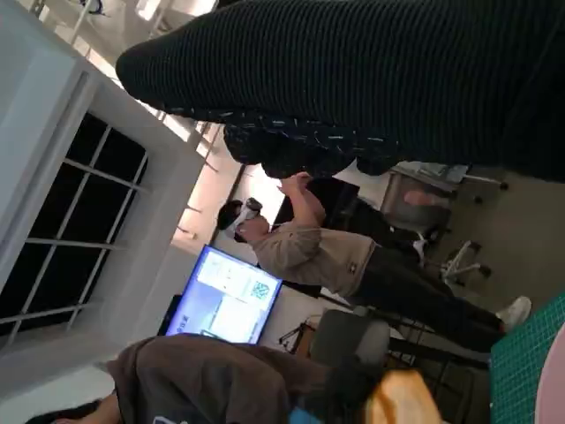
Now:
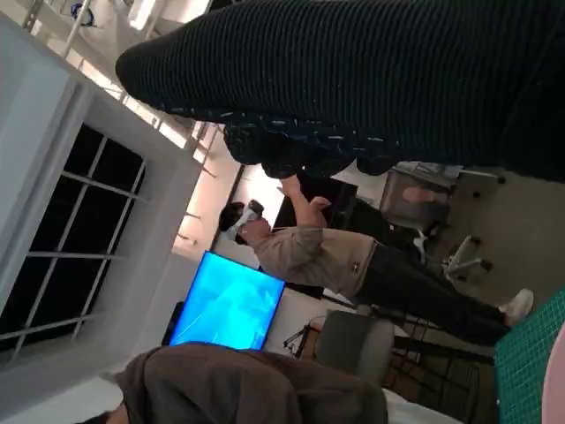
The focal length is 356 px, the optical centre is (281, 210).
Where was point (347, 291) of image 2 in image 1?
[344, 291]
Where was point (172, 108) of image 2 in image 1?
on the gripper
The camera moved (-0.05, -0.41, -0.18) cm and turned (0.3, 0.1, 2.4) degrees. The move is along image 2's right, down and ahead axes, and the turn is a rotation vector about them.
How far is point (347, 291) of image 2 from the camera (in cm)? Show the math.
Match in image 1: (344, 291)
Lens distortion: small
With the camera's turn undone = (344, 291) rotated by (-0.3, -0.1, -2.4) degrees = (347, 290)
Shift in y = 290 - 291 = -1 px, too small to triangulate
Estimated depth ~ 140.7 cm
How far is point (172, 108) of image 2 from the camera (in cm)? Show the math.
Match in image 1: it moves with the camera, so can't triangulate
Estimated depth ~ 8.9 cm
